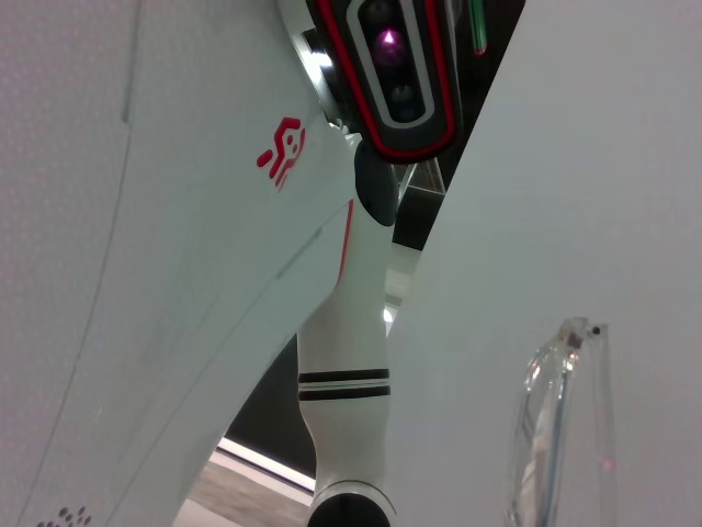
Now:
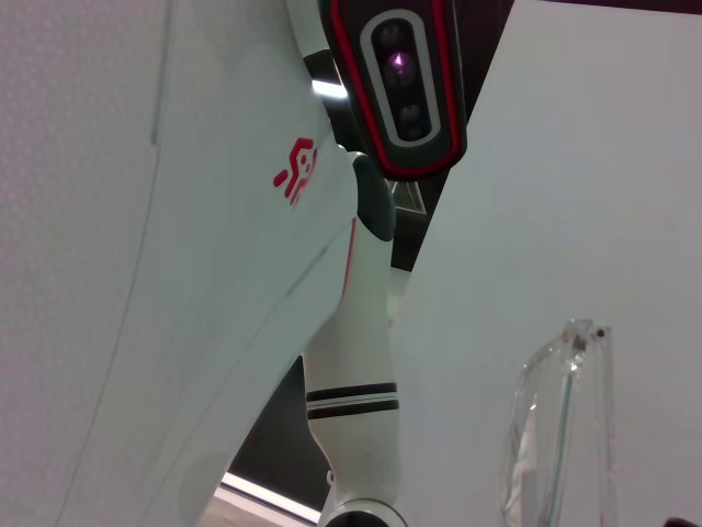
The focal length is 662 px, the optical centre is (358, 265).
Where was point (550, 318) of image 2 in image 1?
[558, 304]
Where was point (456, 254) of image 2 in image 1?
[465, 237]
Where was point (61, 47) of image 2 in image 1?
[21, 22]
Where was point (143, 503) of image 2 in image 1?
[123, 484]
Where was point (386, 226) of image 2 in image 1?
[388, 211]
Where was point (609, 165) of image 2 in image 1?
[624, 148]
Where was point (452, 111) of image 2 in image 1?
[446, 92]
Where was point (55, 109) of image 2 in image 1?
[15, 86]
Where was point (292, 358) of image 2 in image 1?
[285, 340]
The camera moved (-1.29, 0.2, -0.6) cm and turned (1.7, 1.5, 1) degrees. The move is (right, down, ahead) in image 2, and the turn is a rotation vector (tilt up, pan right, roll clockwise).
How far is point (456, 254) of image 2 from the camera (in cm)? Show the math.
Match in image 1: (465, 237)
Lens distortion: small
Without the rotation = (465, 237) rotated by (-1.7, -1.5, -1) degrees = (447, 255)
Parallax in x = 447 - 456 = -9 px, too small to triangulate
Estimated depth: about 90.9 cm
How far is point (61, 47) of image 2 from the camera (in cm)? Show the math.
Match in image 1: (21, 22)
Lens distortion: small
Without the rotation = (21, 22) rotated by (-1.7, -1.5, -1) degrees = (-2, 47)
Parallax in x = -2 - 61 = -63 px
Pixels from centre = -2 - 358 = -360 px
Depth = (focal length * move right - pixels from centre * move ahead) / parallax = (662 * (-1.29) - (-360) * (-0.6)) / (-63) = (-853.98 - 216) / (-63) = -1069.98 / (-63) = 17.0 cm
